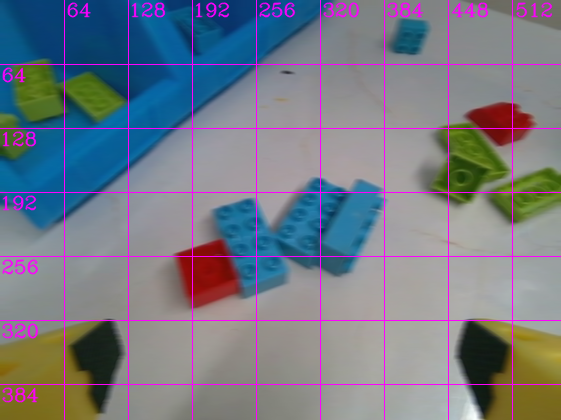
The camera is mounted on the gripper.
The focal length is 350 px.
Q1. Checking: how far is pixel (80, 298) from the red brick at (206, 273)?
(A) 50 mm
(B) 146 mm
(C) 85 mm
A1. C

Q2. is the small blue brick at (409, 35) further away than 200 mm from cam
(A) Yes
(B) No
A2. A

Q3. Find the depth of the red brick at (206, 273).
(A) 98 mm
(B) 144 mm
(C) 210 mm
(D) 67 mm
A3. C

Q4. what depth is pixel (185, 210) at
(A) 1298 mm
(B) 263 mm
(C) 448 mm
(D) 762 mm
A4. B

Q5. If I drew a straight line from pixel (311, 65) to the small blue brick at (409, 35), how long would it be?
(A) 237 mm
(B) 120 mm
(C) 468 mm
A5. B

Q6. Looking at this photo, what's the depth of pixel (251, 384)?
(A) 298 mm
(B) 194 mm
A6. B

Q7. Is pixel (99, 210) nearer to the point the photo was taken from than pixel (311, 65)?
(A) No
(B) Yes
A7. B

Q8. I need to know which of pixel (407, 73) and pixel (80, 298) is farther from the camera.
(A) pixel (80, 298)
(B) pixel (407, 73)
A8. B

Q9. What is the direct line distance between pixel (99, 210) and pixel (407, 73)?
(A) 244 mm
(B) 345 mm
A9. B

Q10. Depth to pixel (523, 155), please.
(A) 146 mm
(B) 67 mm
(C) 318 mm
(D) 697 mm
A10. C

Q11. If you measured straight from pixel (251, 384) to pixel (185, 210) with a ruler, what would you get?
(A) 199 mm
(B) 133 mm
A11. B

